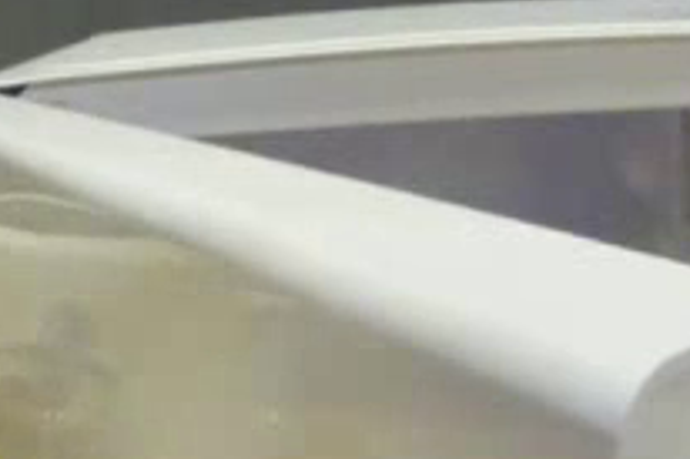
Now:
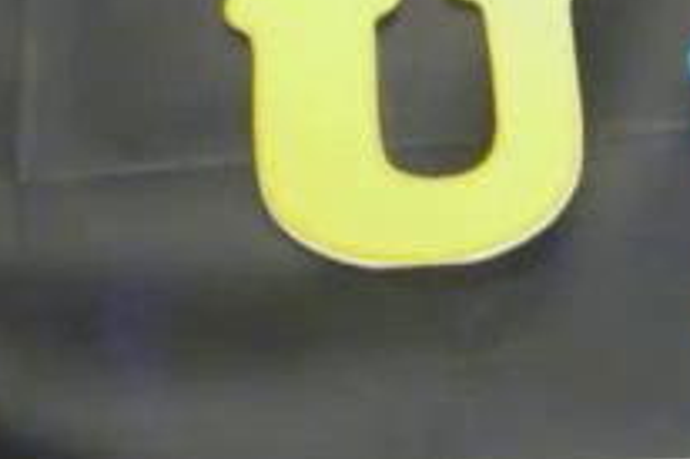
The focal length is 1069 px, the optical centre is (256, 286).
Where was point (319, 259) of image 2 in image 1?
out of view
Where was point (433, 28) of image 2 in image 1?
out of view
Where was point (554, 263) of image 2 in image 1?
out of view
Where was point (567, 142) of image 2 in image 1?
out of view
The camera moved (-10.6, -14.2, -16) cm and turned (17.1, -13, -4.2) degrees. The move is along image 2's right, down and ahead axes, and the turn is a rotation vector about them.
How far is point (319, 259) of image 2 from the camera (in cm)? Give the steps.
In image 1: out of view, so can't triangulate
Estimated depth ≈ 98.1 cm
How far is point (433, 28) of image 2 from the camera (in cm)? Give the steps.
In image 1: out of view, so can't triangulate
Estimated depth ≈ 99.0 cm
